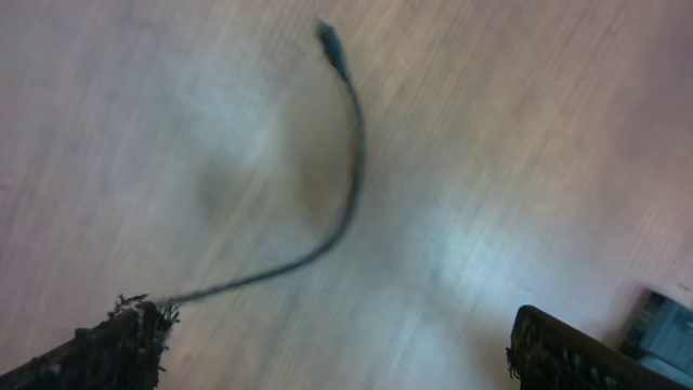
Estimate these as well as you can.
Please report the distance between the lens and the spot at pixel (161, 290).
~24.7 cm.
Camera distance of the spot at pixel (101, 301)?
~24.1 cm.
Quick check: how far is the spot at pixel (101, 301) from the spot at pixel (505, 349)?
~32.2 cm.
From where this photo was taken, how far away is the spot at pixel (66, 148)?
~22.4 cm.
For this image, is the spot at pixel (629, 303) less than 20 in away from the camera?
Yes.
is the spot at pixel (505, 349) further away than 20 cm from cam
Yes.
